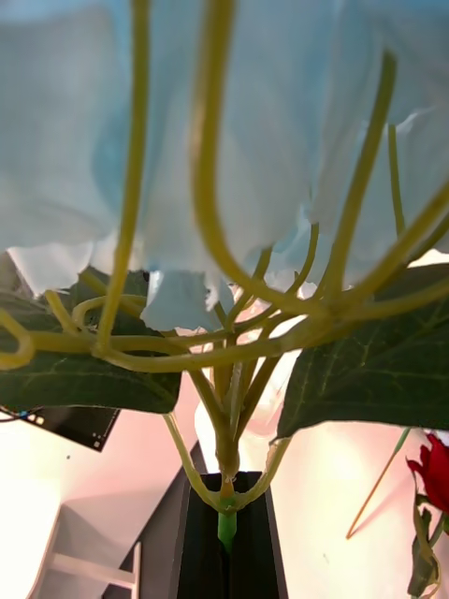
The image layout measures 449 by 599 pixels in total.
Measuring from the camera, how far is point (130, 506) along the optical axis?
269.9 centimetres

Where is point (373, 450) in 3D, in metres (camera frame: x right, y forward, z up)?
(0.188, 0.445, -0.183)

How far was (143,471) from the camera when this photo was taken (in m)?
2.634

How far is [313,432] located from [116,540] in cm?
287.0

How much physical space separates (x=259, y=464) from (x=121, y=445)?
6.898ft

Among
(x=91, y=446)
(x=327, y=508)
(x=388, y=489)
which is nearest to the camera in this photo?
(x=388, y=489)

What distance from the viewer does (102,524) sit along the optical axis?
2639mm

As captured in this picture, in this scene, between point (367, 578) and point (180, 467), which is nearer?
point (367, 578)

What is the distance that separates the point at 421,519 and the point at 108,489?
2.678m

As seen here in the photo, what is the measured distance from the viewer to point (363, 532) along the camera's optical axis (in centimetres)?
40.7

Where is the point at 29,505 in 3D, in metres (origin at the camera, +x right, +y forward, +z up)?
(-1.219, 2.330, -1.315)

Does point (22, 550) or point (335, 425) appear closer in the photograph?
point (335, 425)

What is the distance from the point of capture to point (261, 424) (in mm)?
609

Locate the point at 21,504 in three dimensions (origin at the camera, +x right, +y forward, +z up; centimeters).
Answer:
(-125.8, 230.1, -129.3)

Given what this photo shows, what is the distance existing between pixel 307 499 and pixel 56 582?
2666mm

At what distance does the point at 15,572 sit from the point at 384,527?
284.0 cm

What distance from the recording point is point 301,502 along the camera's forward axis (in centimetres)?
51.2

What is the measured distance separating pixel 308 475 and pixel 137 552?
287.3 cm

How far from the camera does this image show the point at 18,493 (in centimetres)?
227.0

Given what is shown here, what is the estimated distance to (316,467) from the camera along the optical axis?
1.696ft

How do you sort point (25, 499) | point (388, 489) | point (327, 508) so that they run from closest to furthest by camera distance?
point (388, 489) → point (327, 508) → point (25, 499)

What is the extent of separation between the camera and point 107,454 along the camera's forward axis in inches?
96.64

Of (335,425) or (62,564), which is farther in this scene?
(62,564)
